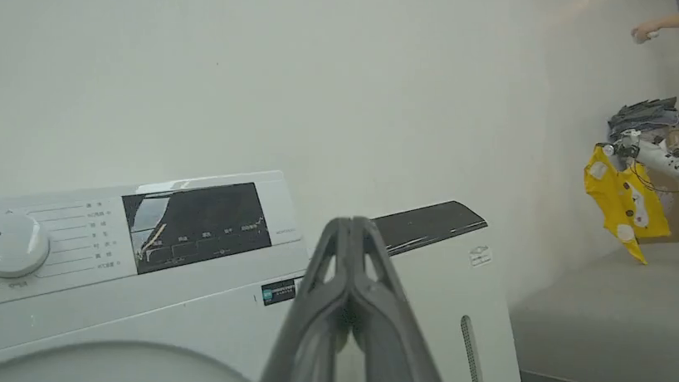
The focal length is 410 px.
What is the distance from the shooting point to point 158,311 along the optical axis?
1.377ft

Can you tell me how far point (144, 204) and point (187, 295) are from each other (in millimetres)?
106

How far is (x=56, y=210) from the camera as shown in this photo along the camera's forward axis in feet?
1.287

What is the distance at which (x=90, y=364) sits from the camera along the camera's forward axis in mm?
389

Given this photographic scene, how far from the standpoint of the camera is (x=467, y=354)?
87.6cm

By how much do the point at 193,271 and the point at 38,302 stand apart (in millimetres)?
138

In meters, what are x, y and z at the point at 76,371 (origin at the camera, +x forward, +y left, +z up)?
(0.381, 0.251, -0.172)

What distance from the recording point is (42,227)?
15.06 inches

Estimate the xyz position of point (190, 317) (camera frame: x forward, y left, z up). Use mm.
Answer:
(430, 159, -135)

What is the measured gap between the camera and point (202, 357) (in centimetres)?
43.9

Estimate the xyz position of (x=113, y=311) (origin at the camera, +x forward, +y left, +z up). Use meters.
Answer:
(0.400, 0.224, -0.120)

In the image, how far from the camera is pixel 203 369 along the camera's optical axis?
44.0cm

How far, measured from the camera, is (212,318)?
1.439 ft

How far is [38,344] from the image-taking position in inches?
14.39
